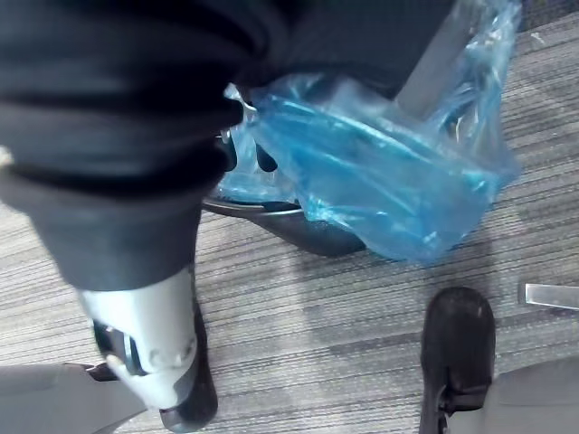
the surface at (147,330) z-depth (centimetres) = 12
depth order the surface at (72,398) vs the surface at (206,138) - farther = surface at (72,398)
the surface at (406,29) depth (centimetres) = 7
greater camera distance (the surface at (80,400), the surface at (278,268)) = surface at (278,268)
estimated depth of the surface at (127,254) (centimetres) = 7
